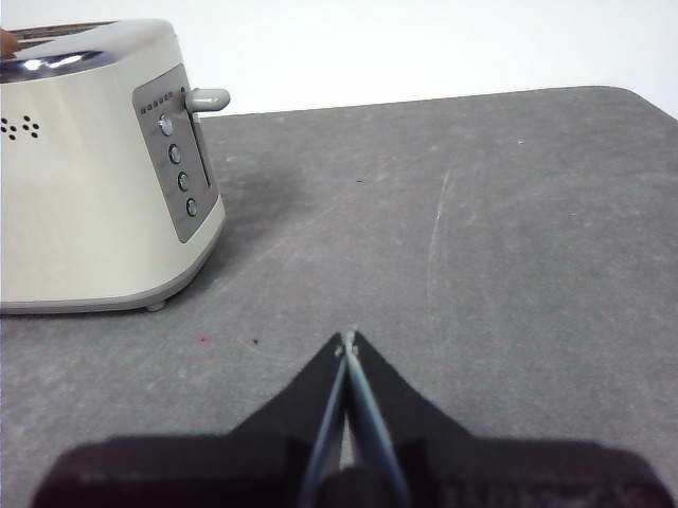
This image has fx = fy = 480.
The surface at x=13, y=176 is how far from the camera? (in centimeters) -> 28.5 centimeters
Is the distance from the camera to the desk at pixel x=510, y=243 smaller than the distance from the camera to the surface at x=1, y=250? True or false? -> false
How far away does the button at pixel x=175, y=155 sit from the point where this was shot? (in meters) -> 0.336 meters
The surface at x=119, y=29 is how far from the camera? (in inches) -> 12.6 inches
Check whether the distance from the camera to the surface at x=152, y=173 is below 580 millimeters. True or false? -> true
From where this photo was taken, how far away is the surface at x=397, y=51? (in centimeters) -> 70.9 centimeters
